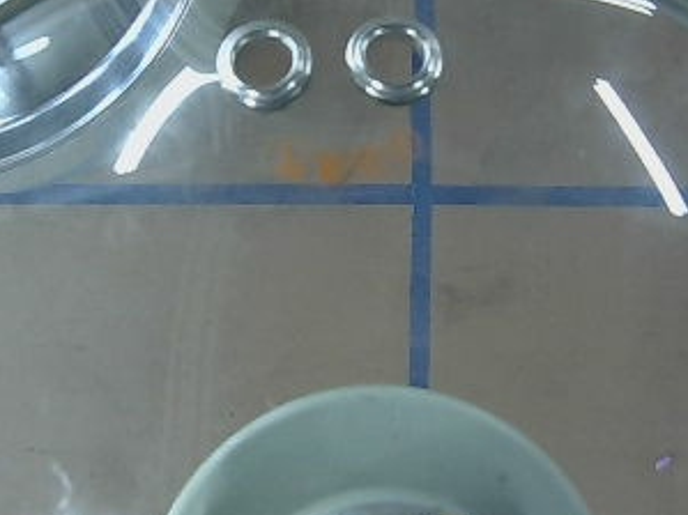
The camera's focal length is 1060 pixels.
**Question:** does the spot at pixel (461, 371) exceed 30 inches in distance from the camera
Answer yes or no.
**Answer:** no

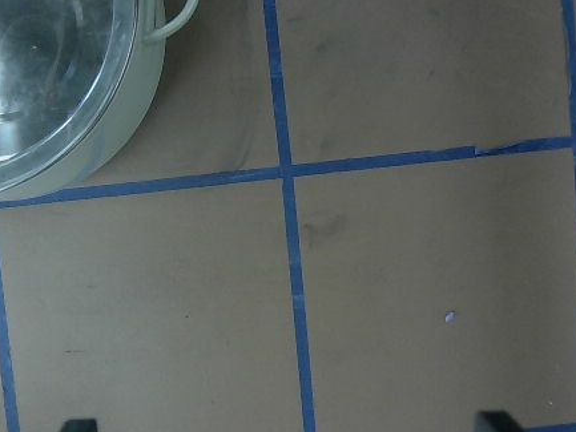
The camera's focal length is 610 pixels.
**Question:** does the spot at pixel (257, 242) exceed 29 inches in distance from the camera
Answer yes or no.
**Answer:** no

